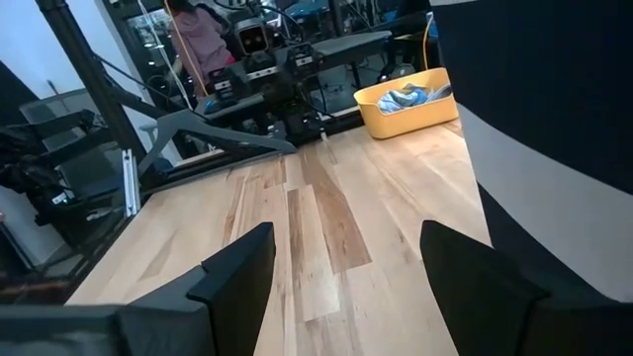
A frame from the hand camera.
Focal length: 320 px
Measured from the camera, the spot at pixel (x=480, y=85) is 17.6 centimeters away.
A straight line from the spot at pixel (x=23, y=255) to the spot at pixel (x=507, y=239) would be 318.1 centimeters long.
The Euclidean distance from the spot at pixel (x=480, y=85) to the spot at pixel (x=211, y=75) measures 48.8 centimeters.
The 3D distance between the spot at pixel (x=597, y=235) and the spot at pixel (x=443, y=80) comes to 63.4 centimeters.
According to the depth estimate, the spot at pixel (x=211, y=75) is 55.4 centimeters from the camera.
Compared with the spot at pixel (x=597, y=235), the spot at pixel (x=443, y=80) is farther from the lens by 56.9 centimeters.
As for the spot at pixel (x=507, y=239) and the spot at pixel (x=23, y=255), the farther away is the spot at pixel (x=23, y=255).
